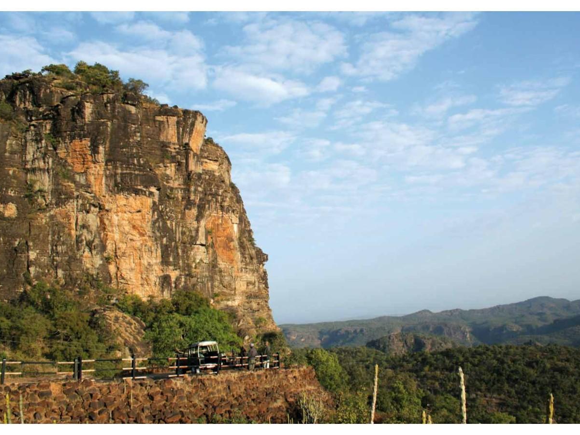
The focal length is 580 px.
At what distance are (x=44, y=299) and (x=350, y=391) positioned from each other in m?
24.0

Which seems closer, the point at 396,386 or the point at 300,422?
the point at 300,422

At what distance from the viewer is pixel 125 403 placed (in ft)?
63.1

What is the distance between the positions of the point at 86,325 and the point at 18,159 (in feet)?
51.9

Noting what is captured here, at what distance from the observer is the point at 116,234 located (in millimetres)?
48904

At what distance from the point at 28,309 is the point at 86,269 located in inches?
230

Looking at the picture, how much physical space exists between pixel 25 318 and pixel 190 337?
11965 mm

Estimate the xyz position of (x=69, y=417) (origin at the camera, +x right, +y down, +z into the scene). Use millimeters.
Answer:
(-6723, 6119, 17882)

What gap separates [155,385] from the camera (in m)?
20.2

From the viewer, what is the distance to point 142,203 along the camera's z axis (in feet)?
165

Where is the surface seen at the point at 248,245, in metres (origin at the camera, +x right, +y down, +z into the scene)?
(-4.62, 3.13, 64.56)

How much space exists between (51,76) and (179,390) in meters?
42.3

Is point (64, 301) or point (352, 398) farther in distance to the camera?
point (64, 301)

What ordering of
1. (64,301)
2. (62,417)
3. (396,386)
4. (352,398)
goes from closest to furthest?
(62,417) < (352,398) < (64,301) < (396,386)

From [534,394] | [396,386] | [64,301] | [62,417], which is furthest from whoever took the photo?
[534,394]

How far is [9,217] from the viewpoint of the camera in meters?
45.7

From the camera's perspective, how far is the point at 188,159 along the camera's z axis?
183ft

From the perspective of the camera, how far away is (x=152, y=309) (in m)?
48.7

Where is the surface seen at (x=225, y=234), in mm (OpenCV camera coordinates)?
(-6623, 1763, 59931)

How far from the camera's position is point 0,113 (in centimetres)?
4846

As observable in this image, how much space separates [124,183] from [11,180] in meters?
8.60

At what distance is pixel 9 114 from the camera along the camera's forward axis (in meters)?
49.0

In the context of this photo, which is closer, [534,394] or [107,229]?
[107,229]
